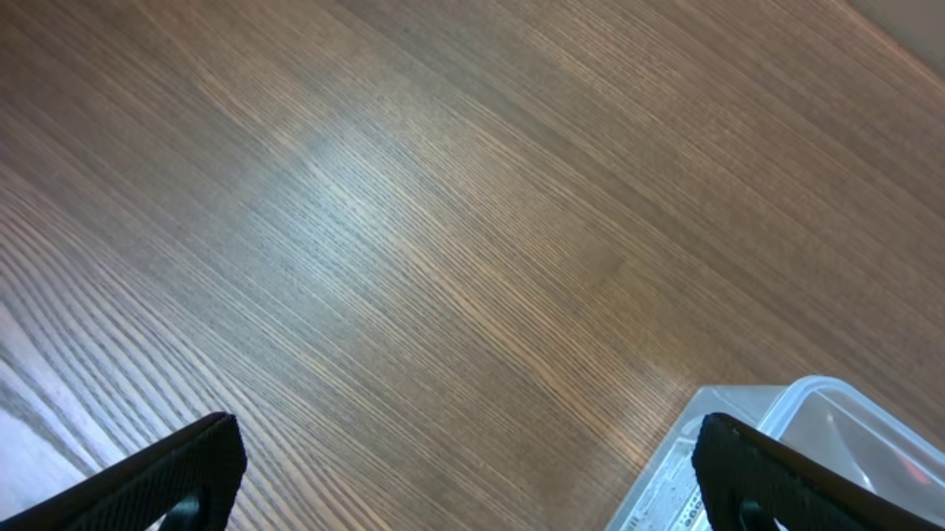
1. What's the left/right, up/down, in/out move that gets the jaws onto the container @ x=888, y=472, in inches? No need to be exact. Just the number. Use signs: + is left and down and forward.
-11, 7, 6
